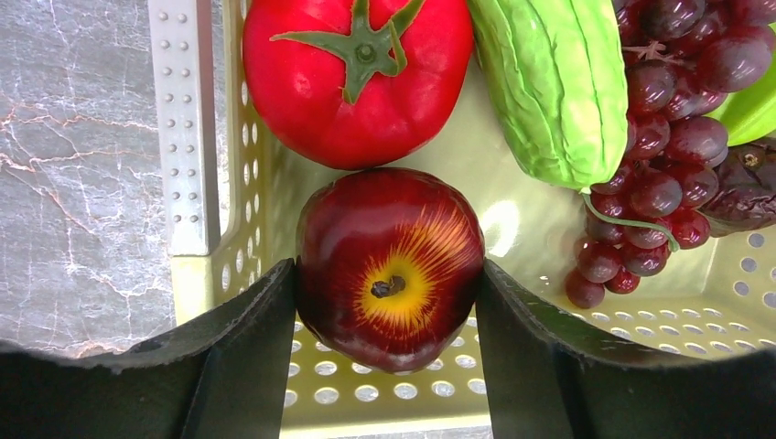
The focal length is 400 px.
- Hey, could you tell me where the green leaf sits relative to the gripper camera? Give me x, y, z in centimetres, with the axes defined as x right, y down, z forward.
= (16.0, -4.9, 17.8)
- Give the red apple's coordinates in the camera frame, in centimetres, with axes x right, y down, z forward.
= (-0.1, 0.6, 11.6)
